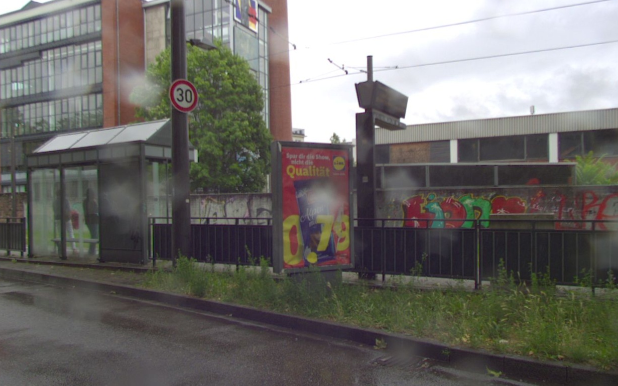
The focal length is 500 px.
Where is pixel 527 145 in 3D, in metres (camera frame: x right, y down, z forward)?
(9.44, -2.00, 22.06)

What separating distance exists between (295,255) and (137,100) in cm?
2904

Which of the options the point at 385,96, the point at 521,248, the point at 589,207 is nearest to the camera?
the point at 521,248

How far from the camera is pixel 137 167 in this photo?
10.4 m

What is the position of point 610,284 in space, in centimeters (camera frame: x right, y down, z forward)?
(379, 112, 642)

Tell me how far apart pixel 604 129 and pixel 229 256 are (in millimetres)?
18198

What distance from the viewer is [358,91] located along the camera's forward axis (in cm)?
832

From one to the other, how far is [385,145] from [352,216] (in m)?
17.5

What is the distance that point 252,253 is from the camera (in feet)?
29.7

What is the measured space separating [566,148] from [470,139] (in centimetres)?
388

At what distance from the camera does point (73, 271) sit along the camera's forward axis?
1072 cm

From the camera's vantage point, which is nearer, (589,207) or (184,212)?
(589,207)

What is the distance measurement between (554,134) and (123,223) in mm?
18308

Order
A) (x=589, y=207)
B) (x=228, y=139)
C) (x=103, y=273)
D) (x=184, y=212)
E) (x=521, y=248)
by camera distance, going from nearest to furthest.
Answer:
1. (x=521, y=248)
2. (x=103, y=273)
3. (x=589, y=207)
4. (x=184, y=212)
5. (x=228, y=139)

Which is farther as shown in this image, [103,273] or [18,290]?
[103,273]

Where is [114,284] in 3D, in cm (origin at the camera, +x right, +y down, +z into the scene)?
(-354, 163, 896)

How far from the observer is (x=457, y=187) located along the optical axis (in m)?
17.1

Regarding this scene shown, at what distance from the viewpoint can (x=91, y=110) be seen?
146 ft

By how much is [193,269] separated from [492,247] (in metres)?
4.73

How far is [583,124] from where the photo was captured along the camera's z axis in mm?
21173

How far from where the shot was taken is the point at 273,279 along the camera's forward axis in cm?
688

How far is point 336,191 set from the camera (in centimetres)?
754

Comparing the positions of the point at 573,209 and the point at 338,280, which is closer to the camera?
the point at 338,280
